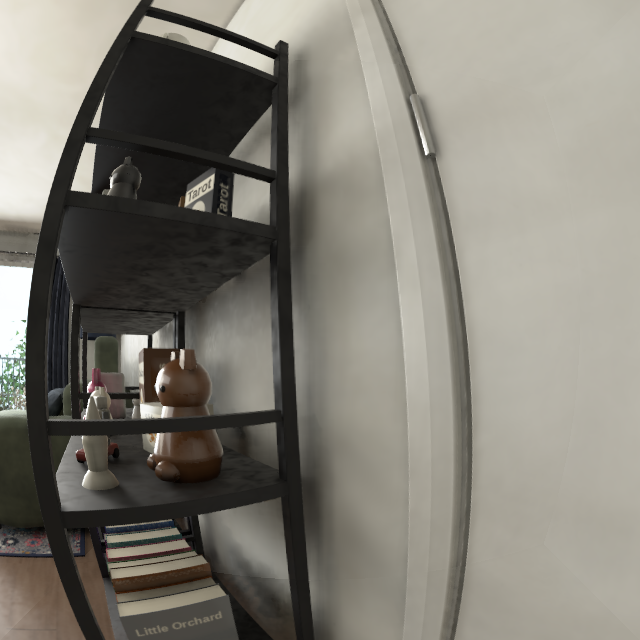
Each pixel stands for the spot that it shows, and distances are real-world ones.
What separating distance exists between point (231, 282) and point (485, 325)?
551 mm

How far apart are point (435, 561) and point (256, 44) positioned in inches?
32.51

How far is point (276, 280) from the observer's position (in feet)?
1.41

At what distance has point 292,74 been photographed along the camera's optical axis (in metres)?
0.56

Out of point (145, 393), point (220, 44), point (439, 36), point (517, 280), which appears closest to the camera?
point (517, 280)

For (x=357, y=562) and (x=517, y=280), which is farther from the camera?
(x=357, y=562)

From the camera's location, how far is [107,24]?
962mm

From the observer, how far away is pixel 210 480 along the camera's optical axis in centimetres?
38.5

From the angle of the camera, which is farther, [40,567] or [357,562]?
[40,567]

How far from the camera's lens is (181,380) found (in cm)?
39.3

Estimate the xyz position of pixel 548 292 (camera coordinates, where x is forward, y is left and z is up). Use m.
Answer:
(0.209, -0.173, 0.021)

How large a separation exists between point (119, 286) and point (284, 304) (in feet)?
1.30

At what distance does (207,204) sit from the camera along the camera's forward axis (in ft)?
1.49

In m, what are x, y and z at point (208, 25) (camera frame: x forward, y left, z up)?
(0.410, 0.203, 0.537)

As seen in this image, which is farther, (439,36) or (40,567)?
(40,567)

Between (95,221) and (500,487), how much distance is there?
499 mm

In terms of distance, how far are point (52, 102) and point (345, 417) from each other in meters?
2.56

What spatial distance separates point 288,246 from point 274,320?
0.10m

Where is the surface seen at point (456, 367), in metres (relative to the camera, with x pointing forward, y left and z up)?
(0.265, -0.117, -0.041)

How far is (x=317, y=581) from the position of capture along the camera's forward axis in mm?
405

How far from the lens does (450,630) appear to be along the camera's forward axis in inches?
8.66

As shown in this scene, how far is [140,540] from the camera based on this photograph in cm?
51.5

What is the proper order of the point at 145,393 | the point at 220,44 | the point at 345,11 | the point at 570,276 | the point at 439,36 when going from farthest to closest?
1. the point at 220,44
2. the point at 145,393
3. the point at 345,11
4. the point at 439,36
5. the point at 570,276
